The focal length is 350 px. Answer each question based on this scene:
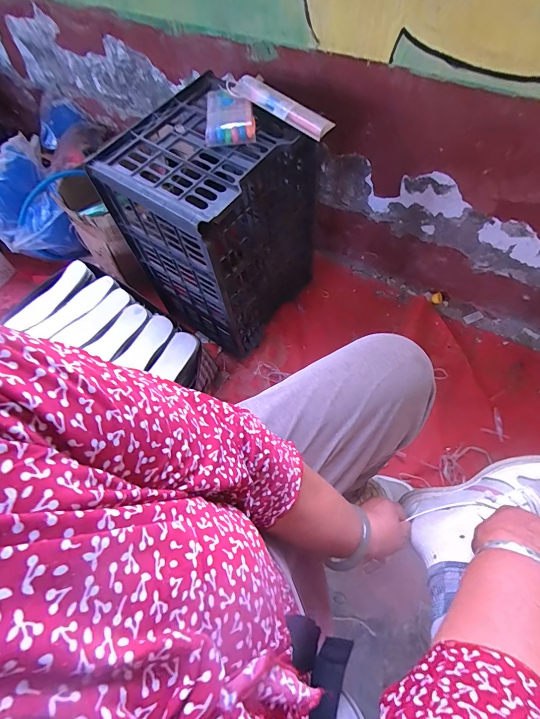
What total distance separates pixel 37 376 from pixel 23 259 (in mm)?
1284

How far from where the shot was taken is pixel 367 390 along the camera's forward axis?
16.35 inches

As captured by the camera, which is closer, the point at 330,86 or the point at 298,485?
the point at 298,485

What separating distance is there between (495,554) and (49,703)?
0.343 metres

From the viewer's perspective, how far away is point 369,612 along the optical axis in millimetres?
684

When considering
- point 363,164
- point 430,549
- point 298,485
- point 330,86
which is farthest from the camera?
point 363,164

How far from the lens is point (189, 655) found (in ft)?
0.466

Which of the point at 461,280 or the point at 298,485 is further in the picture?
the point at 461,280

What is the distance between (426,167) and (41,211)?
104.8cm

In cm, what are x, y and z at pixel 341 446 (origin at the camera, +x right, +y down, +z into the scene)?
(8.6, 10.6, 42.4)

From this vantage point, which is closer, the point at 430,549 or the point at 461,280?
the point at 430,549

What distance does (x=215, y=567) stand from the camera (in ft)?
0.610

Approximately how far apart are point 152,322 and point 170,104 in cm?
41.8

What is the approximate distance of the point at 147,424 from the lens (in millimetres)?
202

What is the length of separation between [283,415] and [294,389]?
0.116 ft

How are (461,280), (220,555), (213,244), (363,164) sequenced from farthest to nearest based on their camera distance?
(461,280) > (363,164) > (213,244) > (220,555)

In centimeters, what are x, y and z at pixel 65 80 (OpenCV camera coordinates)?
(-69.9, -95.4, 119.1)

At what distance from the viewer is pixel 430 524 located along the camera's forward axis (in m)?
0.460

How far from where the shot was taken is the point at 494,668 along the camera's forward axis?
21.7 centimetres

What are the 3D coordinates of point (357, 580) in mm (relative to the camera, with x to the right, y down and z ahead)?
(178, 454, 715)

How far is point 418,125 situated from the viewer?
655 mm

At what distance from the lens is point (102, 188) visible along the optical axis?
64.9 cm

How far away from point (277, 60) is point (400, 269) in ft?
1.871
